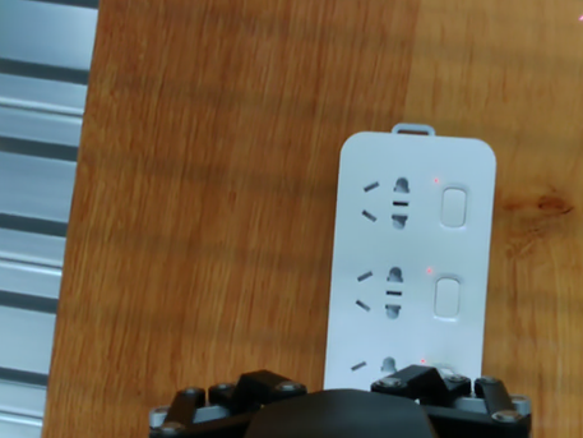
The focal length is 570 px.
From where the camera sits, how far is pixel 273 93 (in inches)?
11.86

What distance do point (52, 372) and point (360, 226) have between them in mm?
179

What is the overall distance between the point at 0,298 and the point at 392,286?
206 millimetres

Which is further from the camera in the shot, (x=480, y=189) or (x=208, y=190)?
(x=208, y=190)

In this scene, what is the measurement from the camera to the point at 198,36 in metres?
0.305

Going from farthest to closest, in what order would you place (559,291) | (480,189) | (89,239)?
(89,239), (559,291), (480,189)

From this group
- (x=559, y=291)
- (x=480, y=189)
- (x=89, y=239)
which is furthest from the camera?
(x=89, y=239)

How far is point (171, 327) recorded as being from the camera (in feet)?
1.006

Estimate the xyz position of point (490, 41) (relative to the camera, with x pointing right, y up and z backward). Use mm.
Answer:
(102, 91, -290)

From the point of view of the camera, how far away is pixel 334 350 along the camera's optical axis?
0.886 feet

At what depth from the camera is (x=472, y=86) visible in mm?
291

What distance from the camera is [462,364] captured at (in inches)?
10.38

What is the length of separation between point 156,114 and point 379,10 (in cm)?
12.7

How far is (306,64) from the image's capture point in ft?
0.983

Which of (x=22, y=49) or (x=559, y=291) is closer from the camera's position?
(x=559, y=291)

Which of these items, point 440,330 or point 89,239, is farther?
point 89,239

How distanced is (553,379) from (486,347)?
3.8 centimetres

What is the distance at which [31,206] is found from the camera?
12.46 inches

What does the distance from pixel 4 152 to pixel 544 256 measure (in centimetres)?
28.6

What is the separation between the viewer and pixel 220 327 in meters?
0.304

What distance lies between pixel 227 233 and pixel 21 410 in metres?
0.144

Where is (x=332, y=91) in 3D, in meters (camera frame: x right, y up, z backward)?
(0.021, 0.066, -0.298)

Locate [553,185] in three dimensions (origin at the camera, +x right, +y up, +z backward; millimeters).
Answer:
(134, 17, -286)
